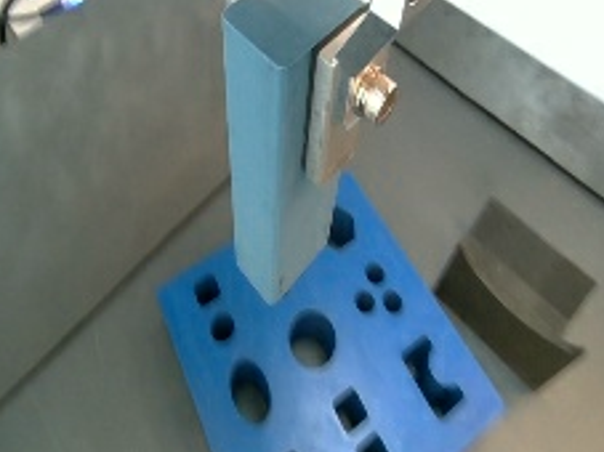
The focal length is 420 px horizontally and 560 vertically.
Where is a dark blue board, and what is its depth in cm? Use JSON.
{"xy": [381, 394], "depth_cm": 35.3}
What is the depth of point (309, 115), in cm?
13.5
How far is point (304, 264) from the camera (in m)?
0.203
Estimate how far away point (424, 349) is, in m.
0.384
